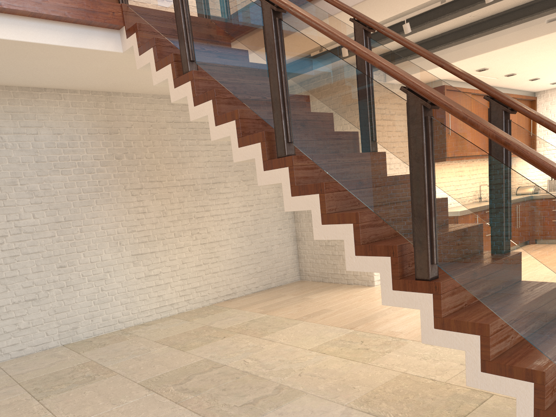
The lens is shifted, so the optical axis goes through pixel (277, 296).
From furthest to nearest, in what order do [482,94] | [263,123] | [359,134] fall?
1. [482,94]
2. [263,123]
3. [359,134]

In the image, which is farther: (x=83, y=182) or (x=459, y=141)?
(x=83, y=182)

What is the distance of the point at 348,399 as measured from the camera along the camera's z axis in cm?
331

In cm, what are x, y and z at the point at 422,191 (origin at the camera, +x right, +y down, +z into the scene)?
(73, -53, 240)

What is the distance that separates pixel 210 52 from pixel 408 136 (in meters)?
1.85

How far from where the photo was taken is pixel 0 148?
497 centimetres

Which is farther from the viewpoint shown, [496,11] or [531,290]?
[496,11]

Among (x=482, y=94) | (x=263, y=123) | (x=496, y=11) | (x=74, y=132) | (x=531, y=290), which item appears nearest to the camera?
(x=531, y=290)

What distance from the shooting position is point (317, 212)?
296 cm

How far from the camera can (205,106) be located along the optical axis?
11.7 ft

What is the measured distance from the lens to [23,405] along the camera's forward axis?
3853 millimetres

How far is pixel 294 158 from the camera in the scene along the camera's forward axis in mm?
3025

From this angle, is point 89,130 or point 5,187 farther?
point 89,130

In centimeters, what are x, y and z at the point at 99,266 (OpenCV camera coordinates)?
(-217, -36, 576)

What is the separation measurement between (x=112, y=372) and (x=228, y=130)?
2.46 m

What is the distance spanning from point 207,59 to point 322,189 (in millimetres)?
1501

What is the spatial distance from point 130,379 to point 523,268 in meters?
3.28

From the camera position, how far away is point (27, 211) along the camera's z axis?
519 centimetres

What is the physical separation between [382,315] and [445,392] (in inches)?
84.1

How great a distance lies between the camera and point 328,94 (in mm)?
2758

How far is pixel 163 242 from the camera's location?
20.6 feet

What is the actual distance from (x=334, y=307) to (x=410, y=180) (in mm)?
3568

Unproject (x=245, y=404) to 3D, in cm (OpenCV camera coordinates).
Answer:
(-24, 78, 341)
